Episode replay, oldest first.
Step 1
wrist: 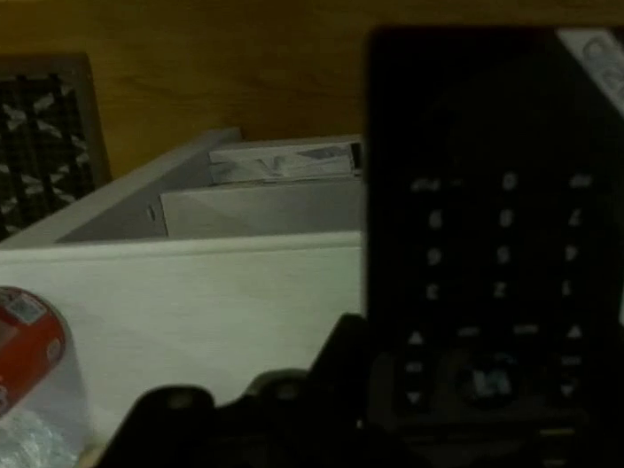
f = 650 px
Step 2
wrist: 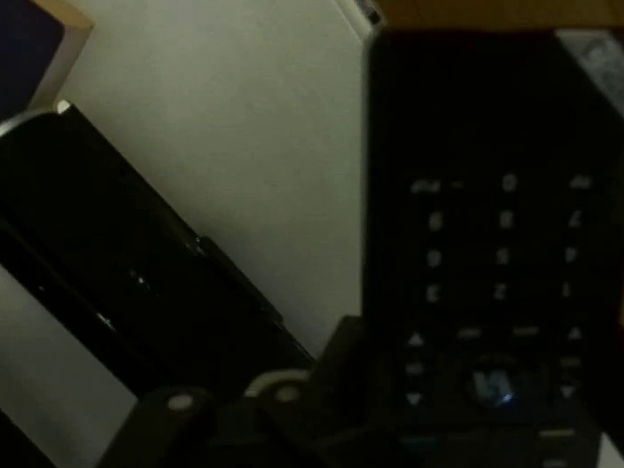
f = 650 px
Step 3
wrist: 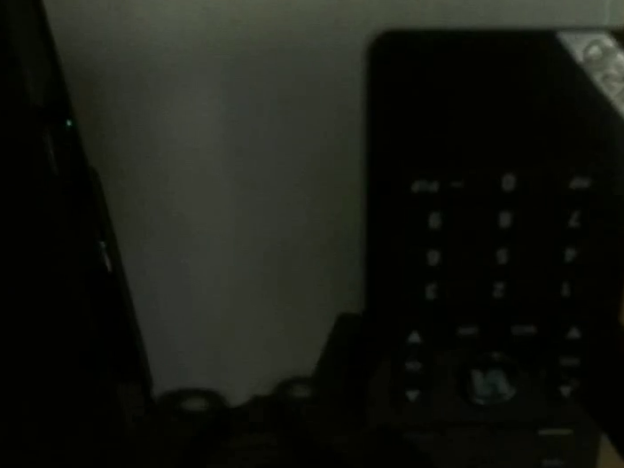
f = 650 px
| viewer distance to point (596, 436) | 15.1 centimeters |
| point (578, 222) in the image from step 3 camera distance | 13.9 centimeters |
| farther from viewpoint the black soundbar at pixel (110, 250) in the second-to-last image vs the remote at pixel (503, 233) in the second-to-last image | the black soundbar |
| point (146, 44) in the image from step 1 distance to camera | 99.7 centimeters |
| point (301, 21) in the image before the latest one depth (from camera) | 31.7 centimeters |
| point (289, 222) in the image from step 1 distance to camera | 67.8 centimeters |
